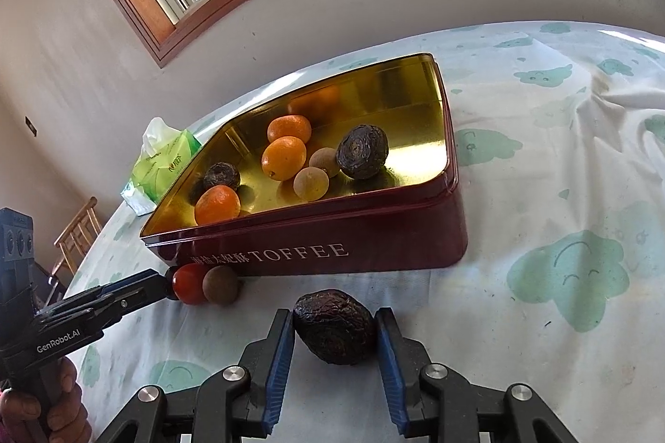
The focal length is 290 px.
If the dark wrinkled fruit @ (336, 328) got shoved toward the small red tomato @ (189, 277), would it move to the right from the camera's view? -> No.
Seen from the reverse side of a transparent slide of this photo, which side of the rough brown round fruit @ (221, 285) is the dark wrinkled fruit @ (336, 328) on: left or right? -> Left.
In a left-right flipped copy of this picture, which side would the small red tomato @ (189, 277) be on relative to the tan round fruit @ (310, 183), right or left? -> Right.
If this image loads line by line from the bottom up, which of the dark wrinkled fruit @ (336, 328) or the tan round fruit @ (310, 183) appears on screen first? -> The dark wrinkled fruit.
